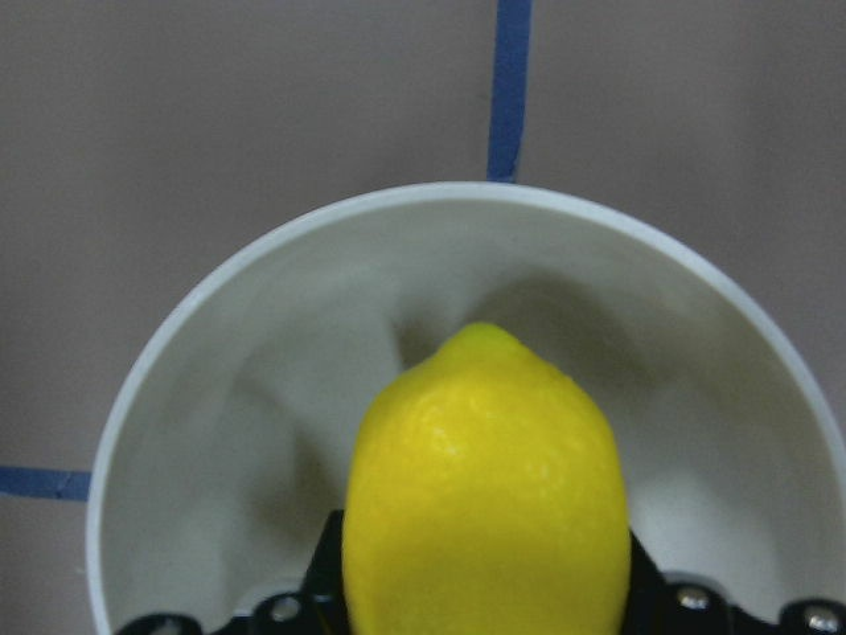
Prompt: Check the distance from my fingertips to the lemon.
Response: 5 cm.

